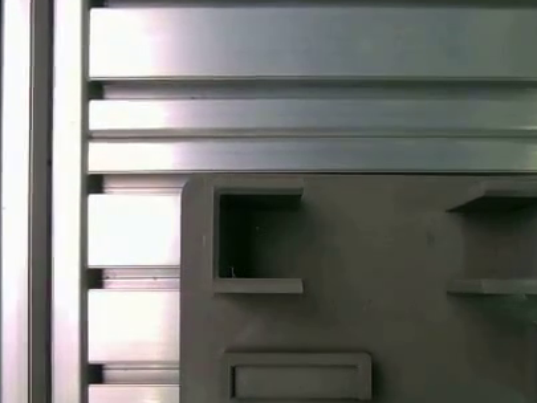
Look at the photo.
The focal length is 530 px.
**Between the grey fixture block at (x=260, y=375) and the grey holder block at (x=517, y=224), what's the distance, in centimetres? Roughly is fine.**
12 centimetres

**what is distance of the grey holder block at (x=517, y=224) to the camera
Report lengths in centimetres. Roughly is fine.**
21 centimetres

